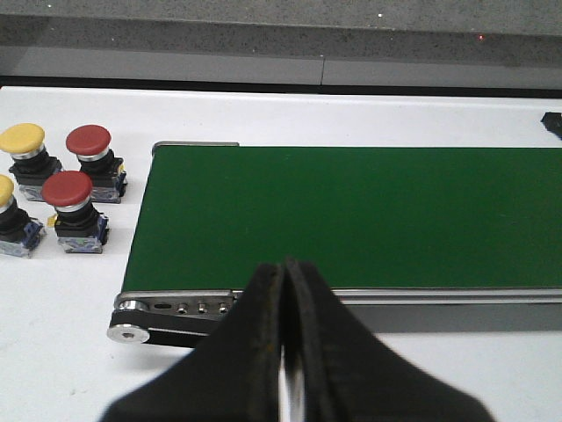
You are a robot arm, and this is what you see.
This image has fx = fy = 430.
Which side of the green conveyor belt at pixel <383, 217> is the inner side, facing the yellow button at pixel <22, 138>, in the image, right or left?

left

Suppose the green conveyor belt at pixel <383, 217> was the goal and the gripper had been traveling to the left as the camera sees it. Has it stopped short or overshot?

overshot

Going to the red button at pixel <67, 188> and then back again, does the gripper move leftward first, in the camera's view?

yes

